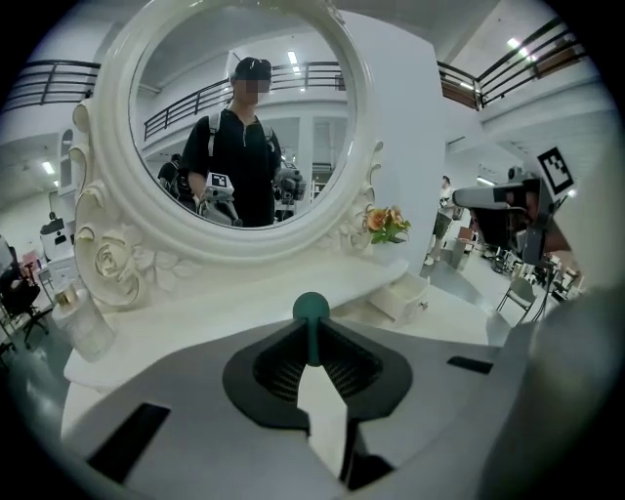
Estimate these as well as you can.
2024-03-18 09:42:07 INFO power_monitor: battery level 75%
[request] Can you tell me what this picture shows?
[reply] A gripper reaches over an ornate white dressing table in a large indoor space, with a person in dark clothes reflected above it.
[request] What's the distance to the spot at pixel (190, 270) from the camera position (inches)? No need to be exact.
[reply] It's roughly 8 inches from the lens.
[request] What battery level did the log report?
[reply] The log reported a battery level of 75%.
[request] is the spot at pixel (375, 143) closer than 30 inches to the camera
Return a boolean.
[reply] True
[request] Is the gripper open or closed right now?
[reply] The gripper's tips look closed around a dark green, round-topped object.
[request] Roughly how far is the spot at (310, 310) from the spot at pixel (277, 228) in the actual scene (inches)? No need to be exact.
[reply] Looks like 8 inches.
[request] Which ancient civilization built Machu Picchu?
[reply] Machu Picchu was built by the Inca, though in the 15th century rather than in ancient times.
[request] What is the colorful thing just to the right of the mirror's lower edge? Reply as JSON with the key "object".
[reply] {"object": "orange flowers with green leaves"}
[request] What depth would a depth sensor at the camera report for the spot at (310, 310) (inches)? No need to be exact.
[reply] Maybe 4 inches.
